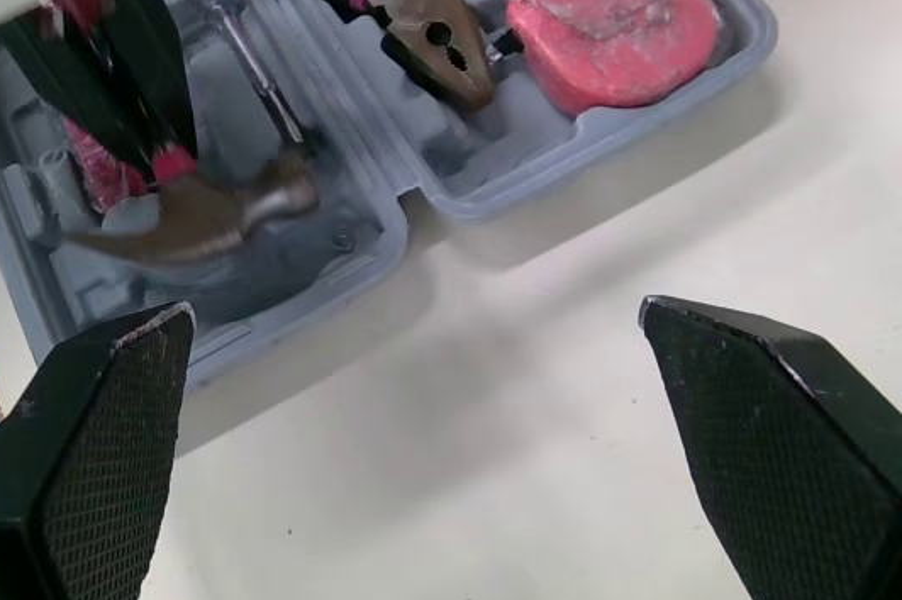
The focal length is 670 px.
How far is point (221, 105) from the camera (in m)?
0.221
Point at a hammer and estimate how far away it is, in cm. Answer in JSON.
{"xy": [197, 211], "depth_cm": 18.9}
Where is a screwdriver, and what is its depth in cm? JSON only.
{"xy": [222, 12], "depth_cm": 23.4}
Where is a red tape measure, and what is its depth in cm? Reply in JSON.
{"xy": [612, 12], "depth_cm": 20.3}
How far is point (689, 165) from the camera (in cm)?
20.2
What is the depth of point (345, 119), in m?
0.208
